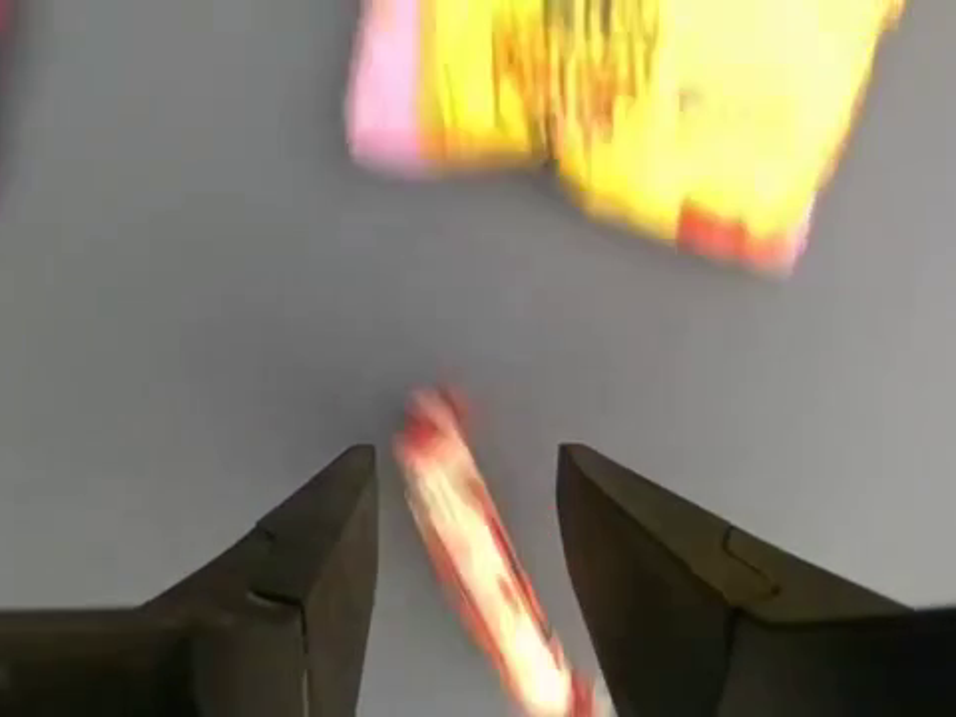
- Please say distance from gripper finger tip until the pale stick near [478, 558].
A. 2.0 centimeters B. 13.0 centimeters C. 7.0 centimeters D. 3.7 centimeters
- A.
